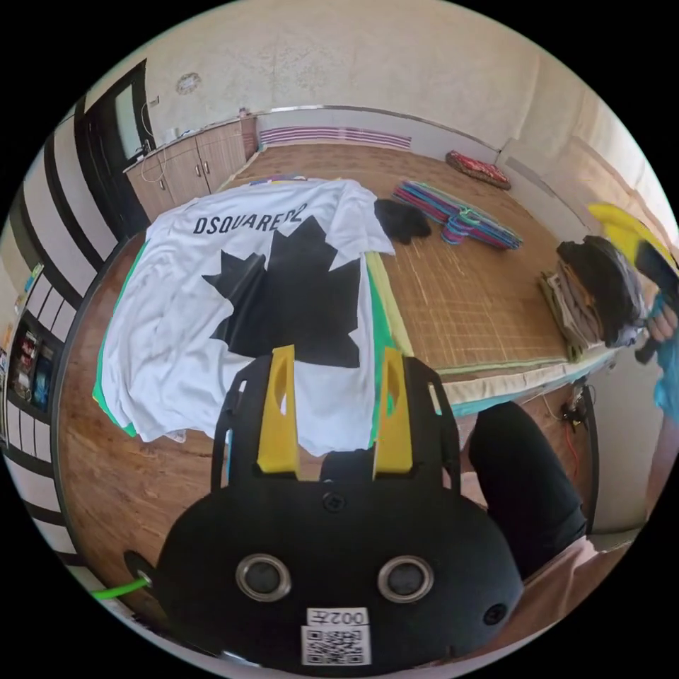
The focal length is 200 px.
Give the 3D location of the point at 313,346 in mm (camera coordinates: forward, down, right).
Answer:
(287, 4, -40)

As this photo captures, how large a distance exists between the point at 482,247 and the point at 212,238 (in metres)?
0.931

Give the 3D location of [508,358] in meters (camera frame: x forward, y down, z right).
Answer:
(0.379, 0.035, 0.398)

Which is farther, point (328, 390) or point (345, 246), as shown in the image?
point (345, 246)

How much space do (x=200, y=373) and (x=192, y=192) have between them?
2.207 meters

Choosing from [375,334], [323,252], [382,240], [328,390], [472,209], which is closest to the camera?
[328,390]

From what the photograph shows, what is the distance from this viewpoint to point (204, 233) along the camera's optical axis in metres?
0.427

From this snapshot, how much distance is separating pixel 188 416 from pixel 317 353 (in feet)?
0.795

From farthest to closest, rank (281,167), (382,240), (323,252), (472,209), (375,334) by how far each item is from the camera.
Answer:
(281,167)
(472,209)
(382,240)
(323,252)
(375,334)

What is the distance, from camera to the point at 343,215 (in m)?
0.415

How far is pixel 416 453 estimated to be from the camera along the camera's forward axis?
6.3 cm

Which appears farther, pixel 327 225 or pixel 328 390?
pixel 327 225

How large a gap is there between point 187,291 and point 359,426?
1.283ft

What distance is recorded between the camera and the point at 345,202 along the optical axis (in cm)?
43.2

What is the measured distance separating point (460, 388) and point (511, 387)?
151 mm

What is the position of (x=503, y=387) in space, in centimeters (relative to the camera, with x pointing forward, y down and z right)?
(33.7, 9.3, 34.6)

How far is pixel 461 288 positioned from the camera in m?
0.478

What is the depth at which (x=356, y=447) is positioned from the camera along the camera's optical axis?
0.768 feet

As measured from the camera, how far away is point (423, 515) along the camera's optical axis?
0.041 meters

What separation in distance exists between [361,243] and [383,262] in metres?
0.130

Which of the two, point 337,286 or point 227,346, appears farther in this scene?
point 337,286

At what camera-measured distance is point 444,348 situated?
381 millimetres

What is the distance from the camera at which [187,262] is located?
371 mm
